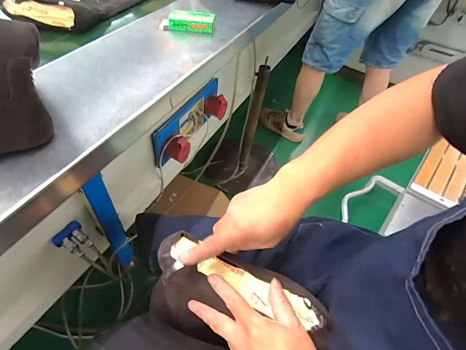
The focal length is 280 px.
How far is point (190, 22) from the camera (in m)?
0.635
